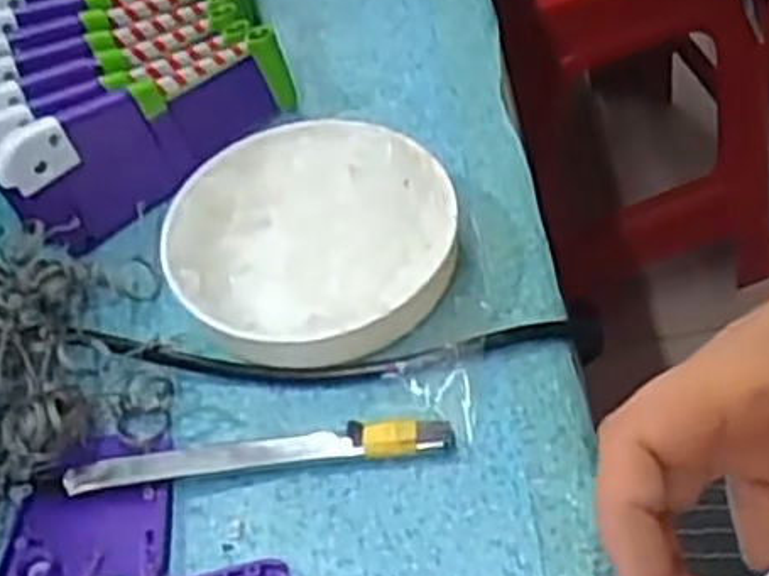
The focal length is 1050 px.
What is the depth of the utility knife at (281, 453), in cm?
35.3
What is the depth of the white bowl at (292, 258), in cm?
39.7
